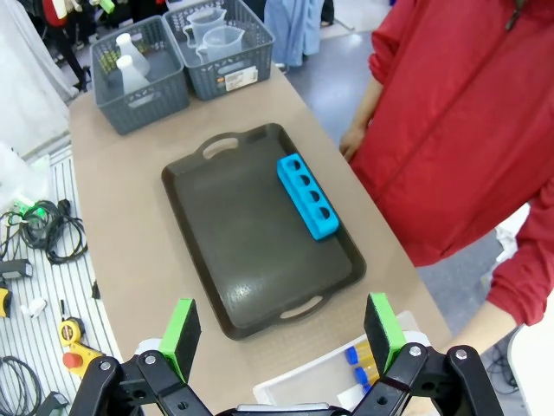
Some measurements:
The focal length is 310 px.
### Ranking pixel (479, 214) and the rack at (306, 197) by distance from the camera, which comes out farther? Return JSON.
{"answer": "rack at (306, 197)"}

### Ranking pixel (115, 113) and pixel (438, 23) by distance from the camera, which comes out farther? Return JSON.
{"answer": "pixel (115, 113)"}

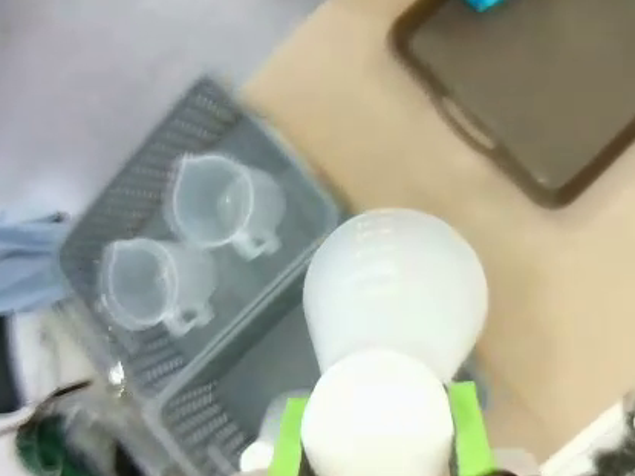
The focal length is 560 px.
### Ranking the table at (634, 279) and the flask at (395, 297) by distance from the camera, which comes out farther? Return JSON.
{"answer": "table"}

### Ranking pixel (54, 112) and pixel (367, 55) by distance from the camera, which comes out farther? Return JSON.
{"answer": "pixel (54, 112)"}

